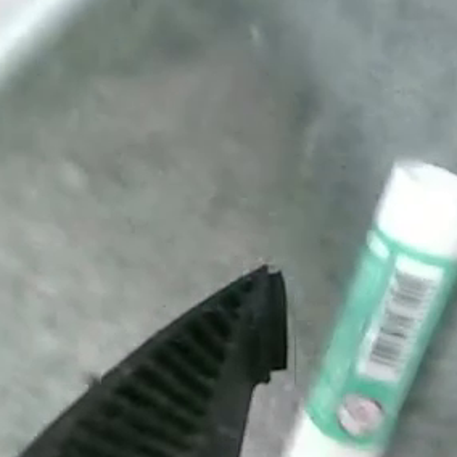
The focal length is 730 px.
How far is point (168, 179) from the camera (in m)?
0.16
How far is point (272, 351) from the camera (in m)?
0.13
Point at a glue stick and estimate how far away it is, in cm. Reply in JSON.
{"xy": [430, 213], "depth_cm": 14.3}
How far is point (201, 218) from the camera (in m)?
0.16
